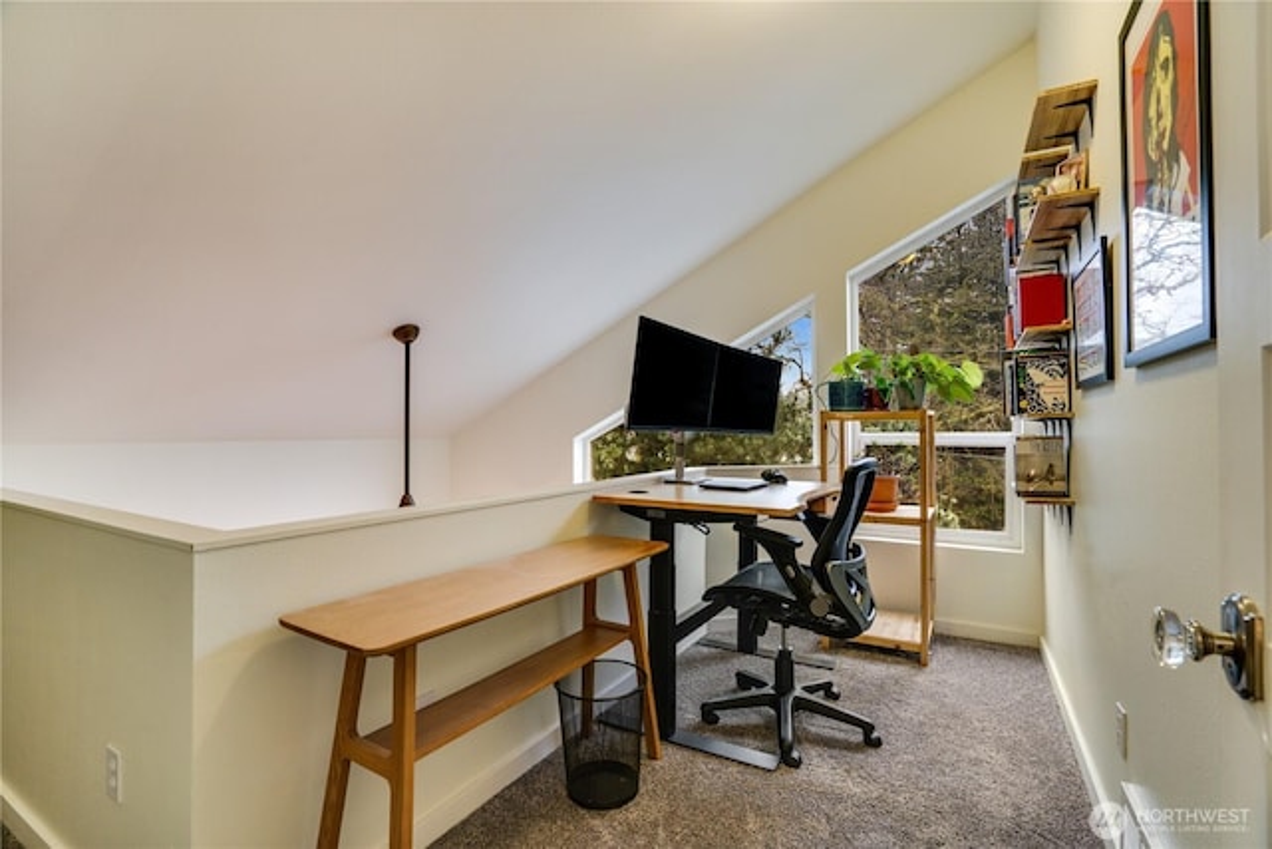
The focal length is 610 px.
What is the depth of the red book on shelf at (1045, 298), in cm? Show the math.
Endpoints: (1042, 272), (1042, 327)
Real span ~ 19.4 cm
Span in pixels = 327 - 272 = 55 px
Distance from the camera = focal length * real span / span in pixels = 610 * 19.4 / 55 = 215.2 cm
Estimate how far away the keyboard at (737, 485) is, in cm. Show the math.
Endpoints: (698, 483), (767, 486)
Real span ~ 29.7 cm
Span in pixels = sqrt((767 - 698)**2 + (486 - 483)**2) = 69 px
Distance from the camera = focal length * real span / span in pixels = 610 * 29.7 / 69 = 262.6 cm
